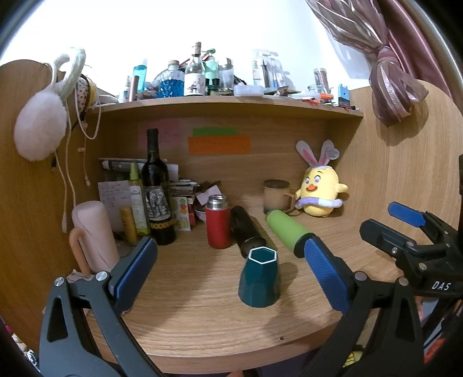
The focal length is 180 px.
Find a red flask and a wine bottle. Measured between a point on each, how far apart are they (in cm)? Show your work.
Red flask: at (217, 210), depth ≈ 39.5 cm
Wine bottle: at (155, 173), depth ≈ 39.0 cm
Gap across the image ≈ 17.0 cm
Depth gap = 39.5 - 39.0 = 0.5 cm
Straight-line distance = sqrt(gap across the image^2 + depth gap^2) = sqrt(17.0^2 + 0.5^2) = 17.0 cm
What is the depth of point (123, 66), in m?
0.46
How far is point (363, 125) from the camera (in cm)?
41.3
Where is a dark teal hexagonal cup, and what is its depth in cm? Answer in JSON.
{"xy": [259, 279], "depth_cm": 23.4}
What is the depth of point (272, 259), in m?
0.25
